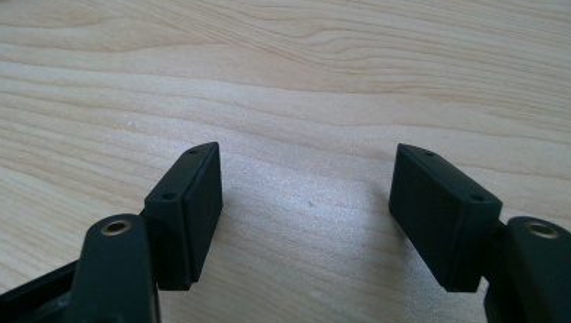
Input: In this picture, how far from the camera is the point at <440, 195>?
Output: 7.6 centimetres
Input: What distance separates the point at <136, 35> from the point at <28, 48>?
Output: 4.8 centimetres
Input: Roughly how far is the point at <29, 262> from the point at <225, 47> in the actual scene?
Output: 11.0 centimetres
